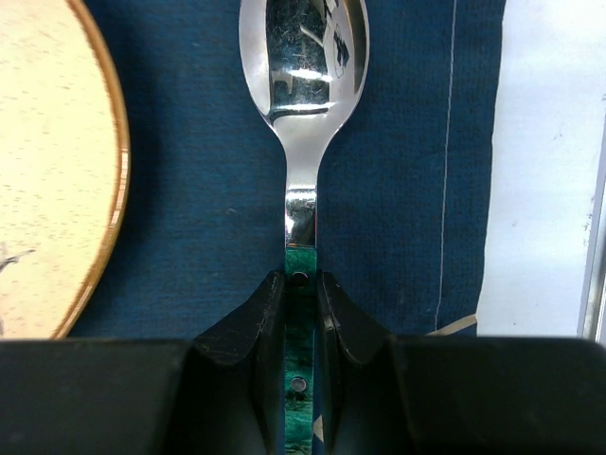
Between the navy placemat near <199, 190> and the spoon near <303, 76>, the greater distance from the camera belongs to the navy placemat.
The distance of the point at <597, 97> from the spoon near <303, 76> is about 134 millimetres.
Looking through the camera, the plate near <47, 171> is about 126 millimetres away.
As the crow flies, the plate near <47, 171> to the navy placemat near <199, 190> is 51 millimetres.
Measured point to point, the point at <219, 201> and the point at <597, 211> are 169 millimetres apart.
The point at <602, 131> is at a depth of 162 millimetres.
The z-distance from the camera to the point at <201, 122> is 139 millimetres.
